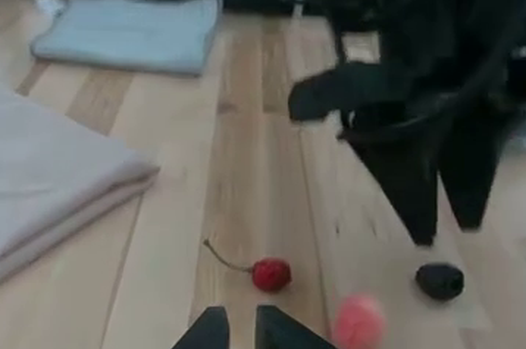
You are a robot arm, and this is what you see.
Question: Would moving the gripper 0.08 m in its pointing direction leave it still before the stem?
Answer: yep

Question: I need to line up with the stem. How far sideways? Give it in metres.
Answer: left by 0.003

